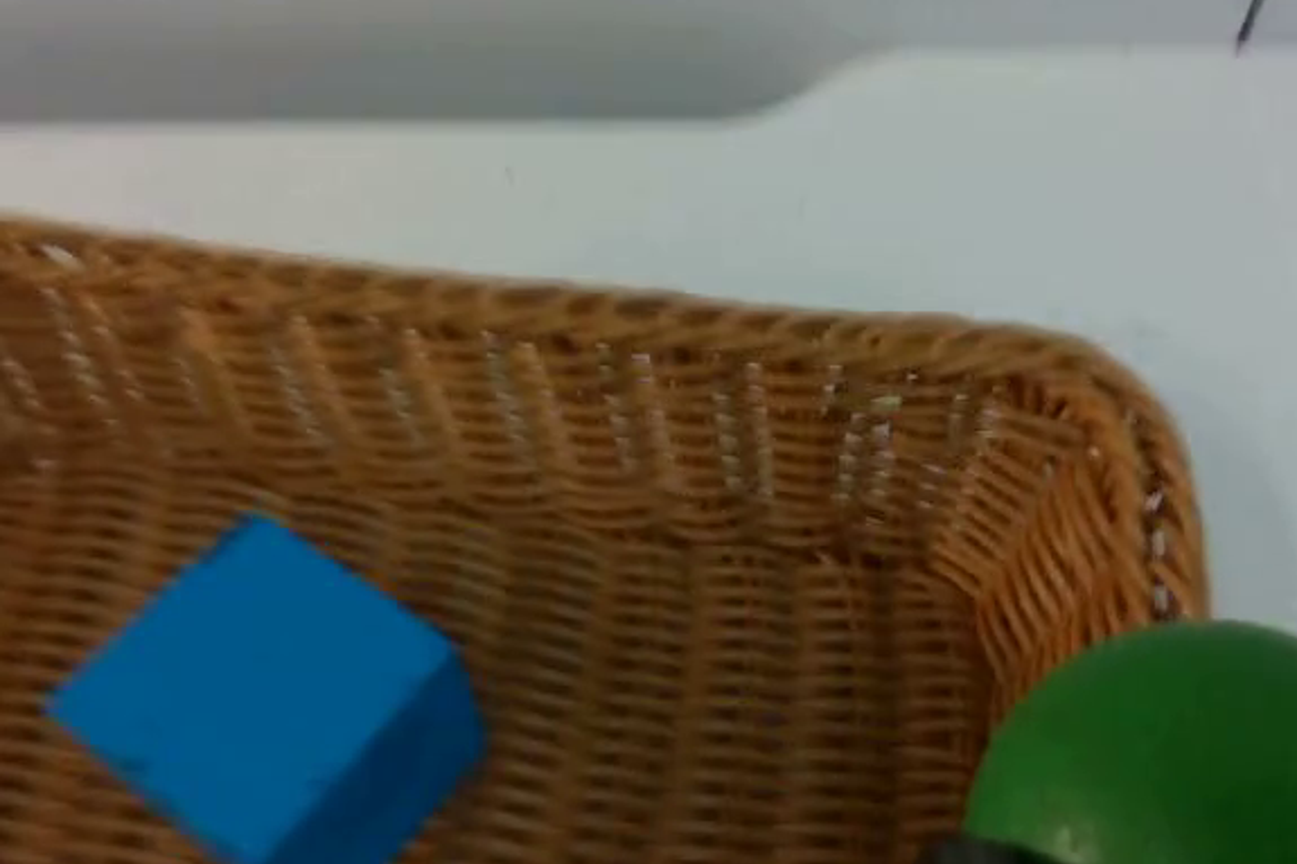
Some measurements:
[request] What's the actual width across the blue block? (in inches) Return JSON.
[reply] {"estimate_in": 3}
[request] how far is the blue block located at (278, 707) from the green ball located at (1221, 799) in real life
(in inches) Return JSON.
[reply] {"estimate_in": 7}
